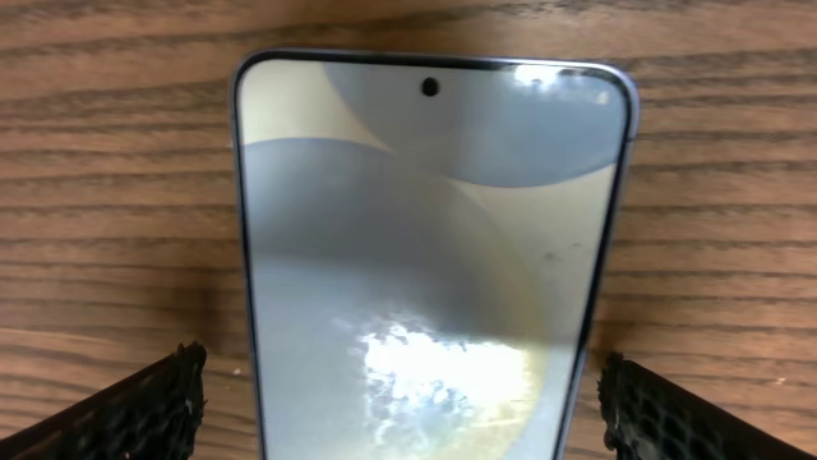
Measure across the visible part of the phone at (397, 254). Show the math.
Physical size ≈ 8.2 cm
Edges: (244, 254), (603, 254)
Apparent size = 603 − 244 = 359 px
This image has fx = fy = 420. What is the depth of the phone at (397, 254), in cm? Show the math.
Distance from the camera = focal length × physical size ÷ apparent size = 420 × 8.2 ÷ 359 = 9.6 cm
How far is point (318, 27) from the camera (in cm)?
8.1
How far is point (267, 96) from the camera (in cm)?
8.6
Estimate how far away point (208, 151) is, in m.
0.090
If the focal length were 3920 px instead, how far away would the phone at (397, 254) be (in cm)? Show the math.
Distance from the camera = focal length × physical size ÷ apparent size = 3920 × 8.2 ÷ 359 = 89.5 cm
